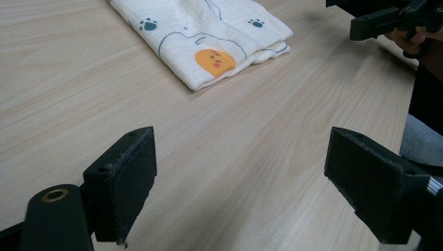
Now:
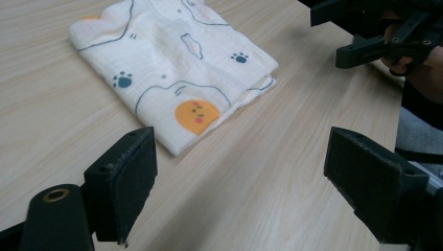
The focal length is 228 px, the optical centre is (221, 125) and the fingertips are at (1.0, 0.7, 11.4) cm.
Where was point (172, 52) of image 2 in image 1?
[194, 9]
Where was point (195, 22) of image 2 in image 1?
out of view
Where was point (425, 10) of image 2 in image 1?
out of view
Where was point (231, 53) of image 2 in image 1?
[248, 19]
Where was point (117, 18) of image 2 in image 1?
out of view
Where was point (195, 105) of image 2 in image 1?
[214, 53]
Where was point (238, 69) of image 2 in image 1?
[254, 32]
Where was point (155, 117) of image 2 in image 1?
[176, 55]
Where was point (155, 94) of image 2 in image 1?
[177, 38]
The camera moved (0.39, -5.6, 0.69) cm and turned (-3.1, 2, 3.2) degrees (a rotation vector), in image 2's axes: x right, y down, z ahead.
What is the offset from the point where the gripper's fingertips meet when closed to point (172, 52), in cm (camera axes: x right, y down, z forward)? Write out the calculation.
Match in image 1: (194, 9)
Lens distortion: small
Without the rotation = (194, 9) rotated by (3.1, -2, -3.2) degrees = (178, -6)
Parallax in y = -6 − 52 = -58 px
Pixels from centre = -6 − 125 = -131 px
Depth = (focal length × move down − pixels from centre × move ahead) / parallax = (228 × (-5.6) − (-131) × 0.69) / (-58) = (-1276.8 − (-90.39)) / (-58) = -1186.41 / (-58) = 20.5 cm
Right of the camera = (x − centre x) × depth / focal length = (172 − 221) × 20.5 / 228 = -4.4 cm
Down from the camera = (y − centre y) × depth / focal length = (52 − 125) × 20.5 / 228 = -6.6 cm
From the fingertips = (right, down, depth) − fingertips = (-4.4, -6.6, 20.5) − (1.0, 0.7, 11.4) = (-5.4, -7.3, 9.1) cm
Would closing now pinch that exact spot? no
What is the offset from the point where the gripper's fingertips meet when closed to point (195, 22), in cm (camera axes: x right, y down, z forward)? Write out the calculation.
Match in image 1: out of view, so can't triangulate
Estimated depth ≈ 24.7 cm
Right of the camera = (x − centre x) × depth / focal length = (195 − 221) × 24.7 / 228 = -2.8 cm
Down from the camera = (y − centre y) × depth / focal length = (22 − 125) × 24.7 / 228 = -11.2 cm
From the fingertips = (right, down, depth) − fingertips = (-2.8, -11.2, 24.7) − (1.0, 0.7, 11.4) = (-3.8, -11.9, 13.3) cm
Would closing now pinch that exact spot? no
